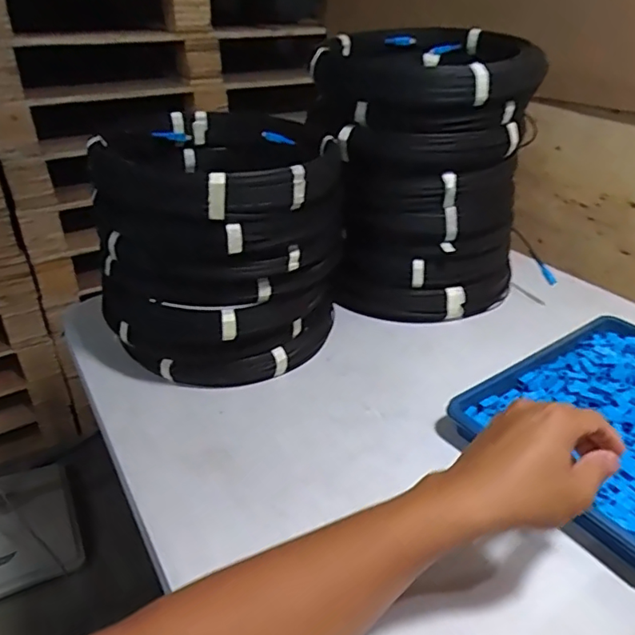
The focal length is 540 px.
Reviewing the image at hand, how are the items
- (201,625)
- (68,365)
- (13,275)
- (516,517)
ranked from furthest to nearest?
1. (68,365)
2. (13,275)
3. (516,517)
4. (201,625)

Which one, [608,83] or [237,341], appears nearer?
[237,341]

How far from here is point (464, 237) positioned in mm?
718

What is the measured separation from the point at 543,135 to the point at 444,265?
1.345 ft

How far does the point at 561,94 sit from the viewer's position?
0.903m

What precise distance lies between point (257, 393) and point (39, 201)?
89.8cm

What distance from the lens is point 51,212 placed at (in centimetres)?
127.2

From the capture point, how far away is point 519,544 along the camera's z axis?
47.1 cm

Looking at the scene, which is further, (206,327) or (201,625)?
(206,327)

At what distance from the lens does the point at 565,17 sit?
1.259 metres

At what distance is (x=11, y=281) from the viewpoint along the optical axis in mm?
1277

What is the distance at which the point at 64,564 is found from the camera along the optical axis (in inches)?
47.82

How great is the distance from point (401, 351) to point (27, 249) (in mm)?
983

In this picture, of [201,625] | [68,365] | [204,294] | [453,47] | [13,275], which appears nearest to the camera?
[201,625]

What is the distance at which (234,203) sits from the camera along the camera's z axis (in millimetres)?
507

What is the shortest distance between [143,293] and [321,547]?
0.375 m

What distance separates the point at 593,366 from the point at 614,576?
25.8 centimetres

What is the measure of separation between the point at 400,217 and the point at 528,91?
0.713 feet

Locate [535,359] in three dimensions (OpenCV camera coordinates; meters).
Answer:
(0.259, 0.050, 0.639)

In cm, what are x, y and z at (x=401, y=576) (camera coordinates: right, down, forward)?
(5.4, 16.6, 34.5)

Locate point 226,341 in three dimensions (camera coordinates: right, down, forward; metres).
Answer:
(-0.100, 0.026, 0.591)

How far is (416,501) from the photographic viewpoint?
36.0 centimetres

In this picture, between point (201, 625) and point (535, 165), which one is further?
point (535, 165)
